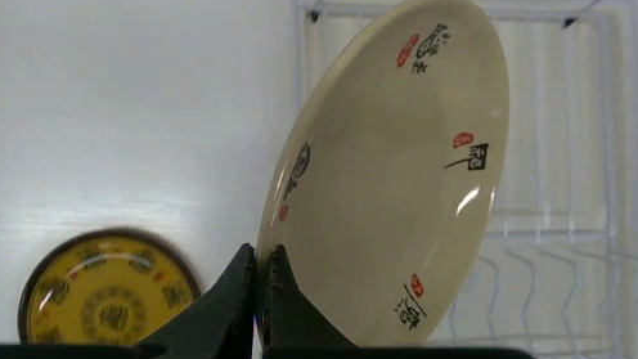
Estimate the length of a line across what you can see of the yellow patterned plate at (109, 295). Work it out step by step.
True size: about 13.9 cm
Edge pixels: (26, 286), (198, 286)
Size in pixels = 198 - 26 = 172 px
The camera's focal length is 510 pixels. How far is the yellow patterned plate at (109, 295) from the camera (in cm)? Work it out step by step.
Depth = focal length * true size / size in pixels = 510 * 13.9 / 172 = 41.2 cm
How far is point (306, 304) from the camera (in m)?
0.097
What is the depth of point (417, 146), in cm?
20.8
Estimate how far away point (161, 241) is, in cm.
43.7
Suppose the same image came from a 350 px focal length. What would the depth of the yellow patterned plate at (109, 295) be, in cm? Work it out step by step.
Depth = focal length * true size / size in pixels = 350 * 13.9 / 172 = 28.3 cm
